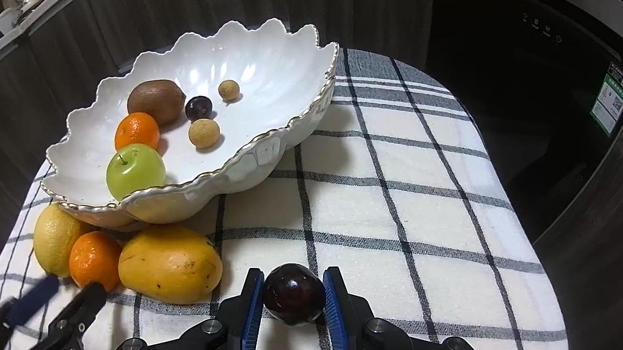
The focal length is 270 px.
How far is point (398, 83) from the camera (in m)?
0.271
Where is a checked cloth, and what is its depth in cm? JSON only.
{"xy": [398, 210], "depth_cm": 17.2}
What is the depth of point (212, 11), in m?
0.578
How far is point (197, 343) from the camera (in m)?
0.066
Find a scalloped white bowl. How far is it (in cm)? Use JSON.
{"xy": [271, 80], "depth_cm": 26.2}
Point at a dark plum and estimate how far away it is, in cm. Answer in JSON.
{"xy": [293, 294], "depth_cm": 10.4}
